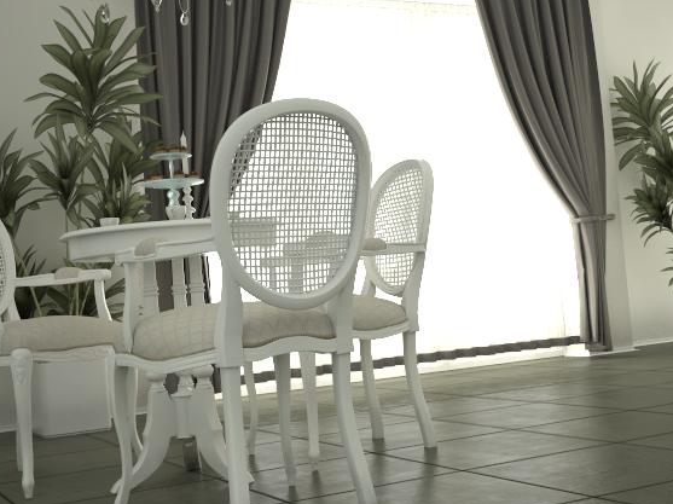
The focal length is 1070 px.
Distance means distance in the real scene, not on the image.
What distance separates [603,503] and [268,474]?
4.11 feet

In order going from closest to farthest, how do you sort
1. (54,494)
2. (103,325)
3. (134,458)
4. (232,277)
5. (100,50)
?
1. (232,277)
2. (54,494)
3. (103,325)
4. (134,458)
5. (100,50)

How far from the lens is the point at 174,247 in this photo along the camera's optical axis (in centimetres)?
265

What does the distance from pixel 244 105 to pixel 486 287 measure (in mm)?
1977

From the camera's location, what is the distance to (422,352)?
671 centimetres

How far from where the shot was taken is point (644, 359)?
668 centimetres

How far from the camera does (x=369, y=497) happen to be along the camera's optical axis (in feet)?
9.22

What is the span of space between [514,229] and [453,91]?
39.0 inches

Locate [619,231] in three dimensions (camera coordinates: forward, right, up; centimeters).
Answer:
(753, 202, 15)

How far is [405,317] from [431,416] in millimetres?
1043

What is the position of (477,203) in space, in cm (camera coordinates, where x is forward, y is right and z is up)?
(690, 92, 31)

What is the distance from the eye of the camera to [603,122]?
24.7 ft

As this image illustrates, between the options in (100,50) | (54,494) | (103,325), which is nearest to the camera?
(54,494)

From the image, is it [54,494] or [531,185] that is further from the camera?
[531,185]

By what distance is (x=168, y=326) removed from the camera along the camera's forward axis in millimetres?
2780

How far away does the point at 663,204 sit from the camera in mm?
7477

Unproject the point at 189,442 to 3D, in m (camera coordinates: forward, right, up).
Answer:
(3.54, -0.48, -0.63)

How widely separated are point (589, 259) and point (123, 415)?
15.3ft

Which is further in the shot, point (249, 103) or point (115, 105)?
point (249, 103)

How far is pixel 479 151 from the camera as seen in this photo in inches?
273

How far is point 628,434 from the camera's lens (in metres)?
3.70

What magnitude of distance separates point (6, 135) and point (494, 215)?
308 centimetres
